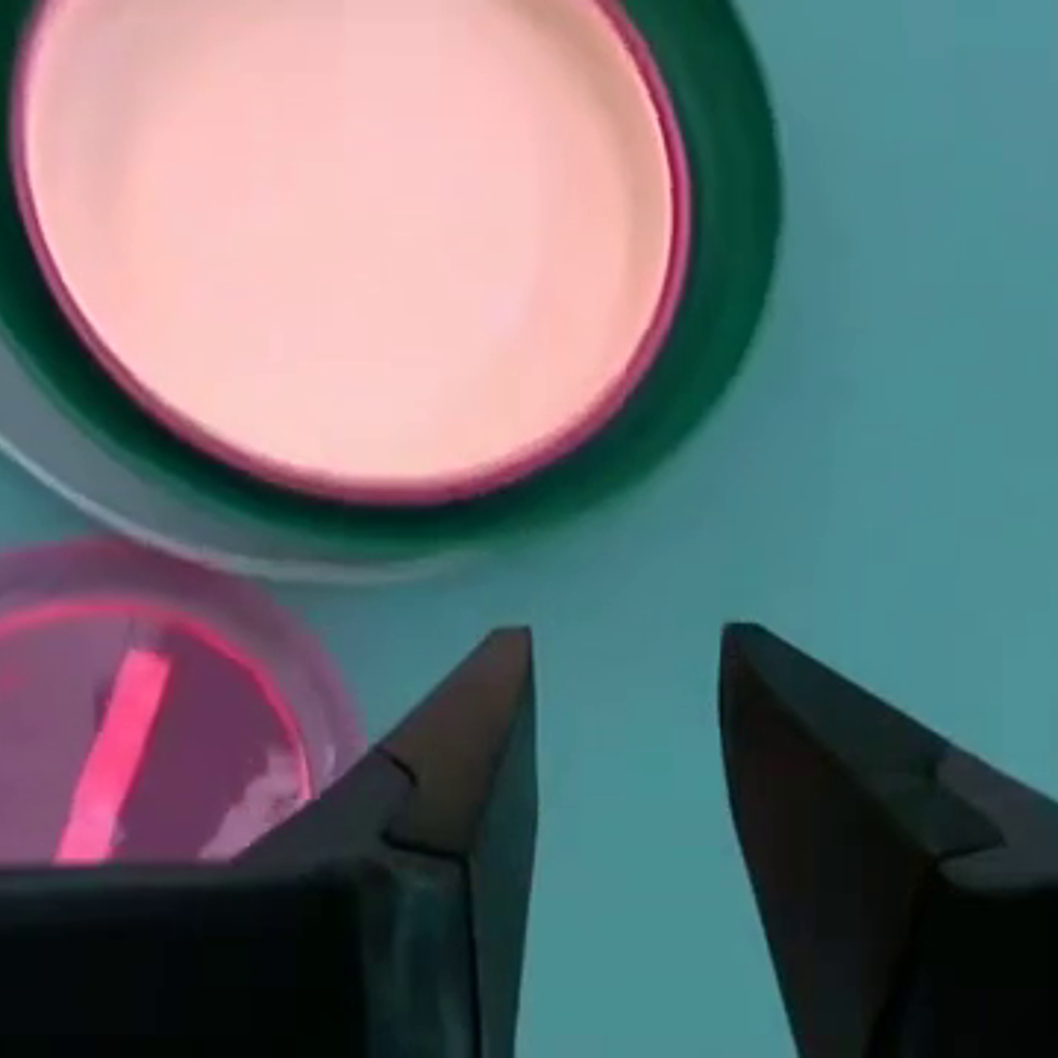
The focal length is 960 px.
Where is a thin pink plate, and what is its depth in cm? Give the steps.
Pixel: (351, 186)
Edge pixels: (39, 252), (686, 252)
Span in pixels = 686 − 39 = 647 px
Real span ≈ 19.5 cm
Depth = focal length × real span ÷ span in pixels = 960 × 19.5 ÷ 647 = 28.9 cm
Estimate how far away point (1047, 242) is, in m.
0.410
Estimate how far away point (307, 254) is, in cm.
28.9
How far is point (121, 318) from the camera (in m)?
0.261
